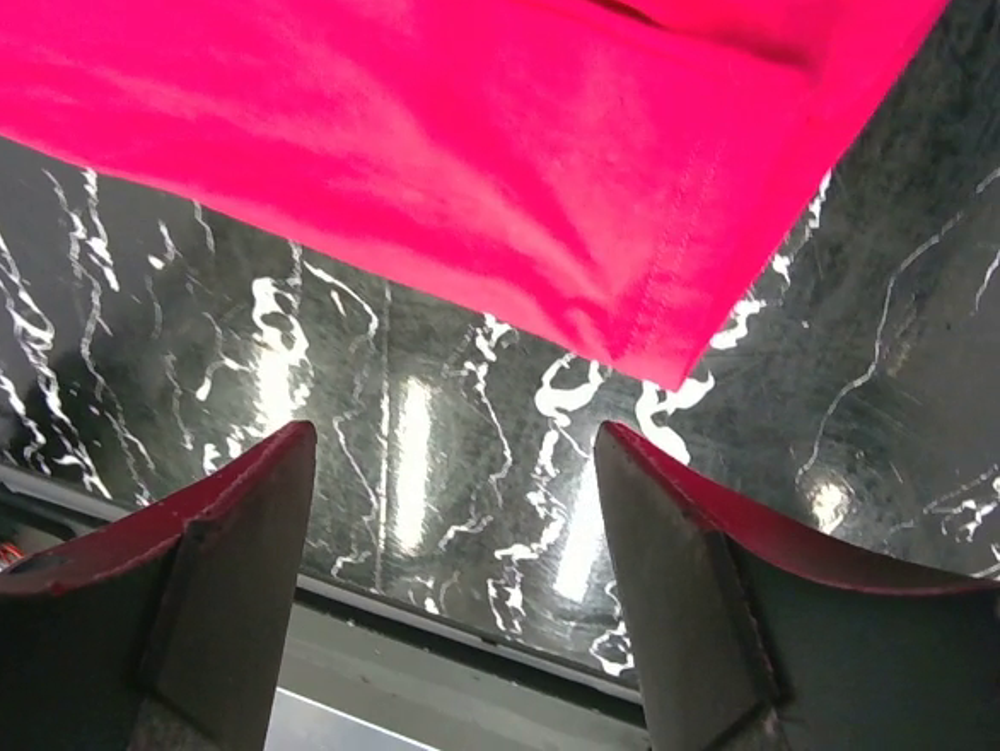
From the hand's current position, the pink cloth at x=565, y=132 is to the right.
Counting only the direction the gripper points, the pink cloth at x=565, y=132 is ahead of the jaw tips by 10 centimetres.
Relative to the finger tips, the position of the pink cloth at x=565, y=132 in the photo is higher.
